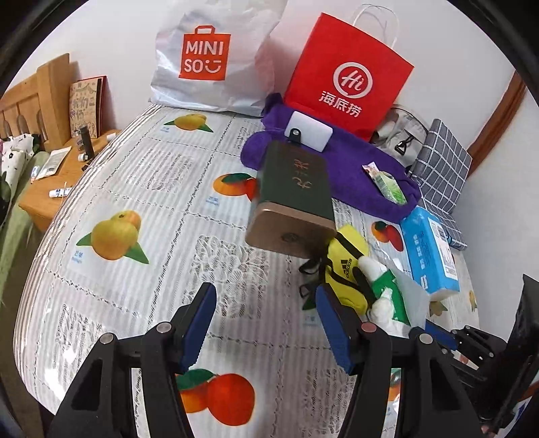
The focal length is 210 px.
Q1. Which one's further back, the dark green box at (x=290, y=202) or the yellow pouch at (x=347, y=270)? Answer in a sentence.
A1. Given the dark green box at (x=290, y=202) and the yellow pouch at (x=347, y=270), the farther one from the lens is the yellow pouch.

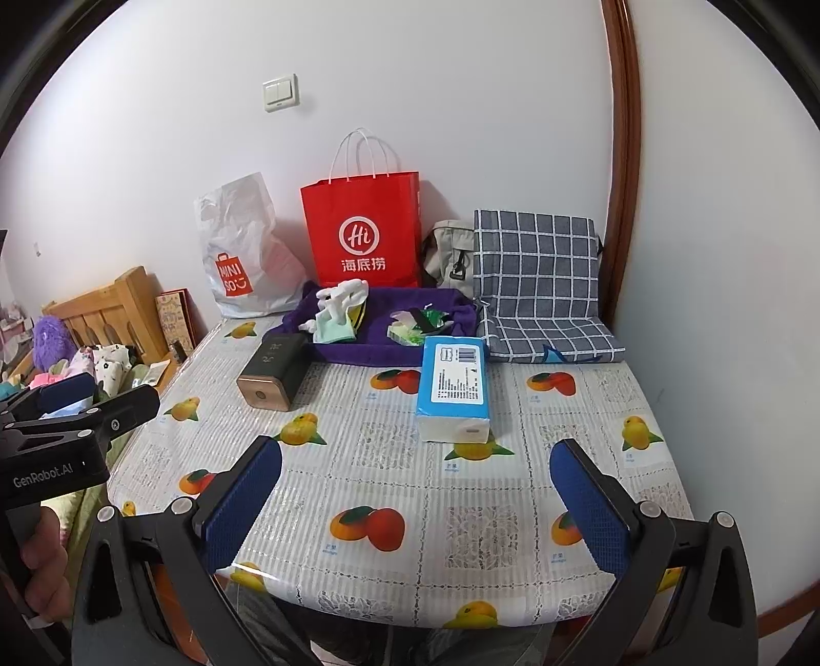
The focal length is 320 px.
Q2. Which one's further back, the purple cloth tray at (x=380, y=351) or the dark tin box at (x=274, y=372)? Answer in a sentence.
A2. Given the purple cloth tray at (x=380, y=351) and the dark tin box at (x=274, y=372), the farther one from the lens is the purple cloth tray.

